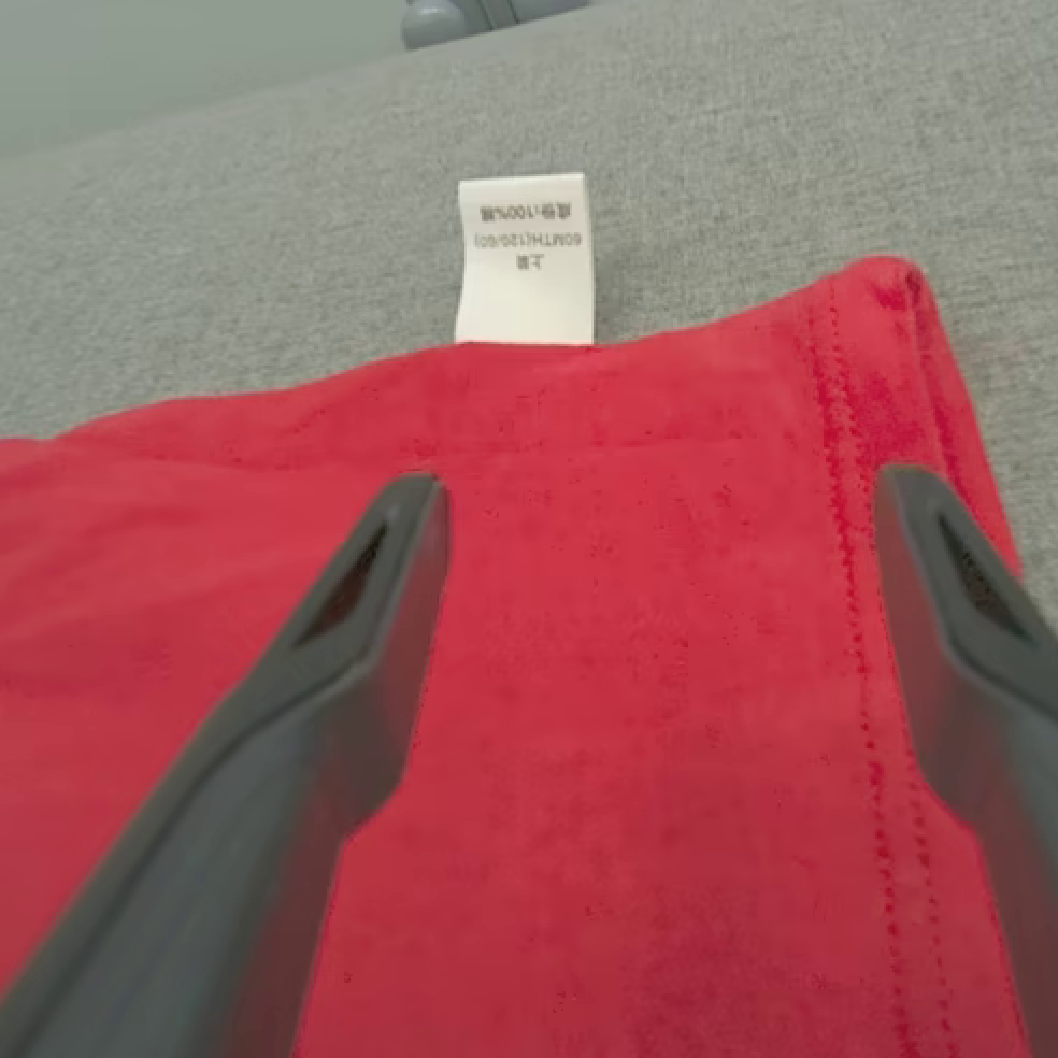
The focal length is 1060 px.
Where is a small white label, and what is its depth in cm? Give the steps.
Location: (523, 254)
Edges: (523, 177), (523, 342)
Apparent size = 342 − 177 = 165 px
Actual size ≈ 3.0 cm
Distance = focal length × actual size / apparent size = 1060 × 3.0 / 165 = 19.3 cm
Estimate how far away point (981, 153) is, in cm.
20.7
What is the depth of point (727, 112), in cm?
24.0
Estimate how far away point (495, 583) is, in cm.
16.8
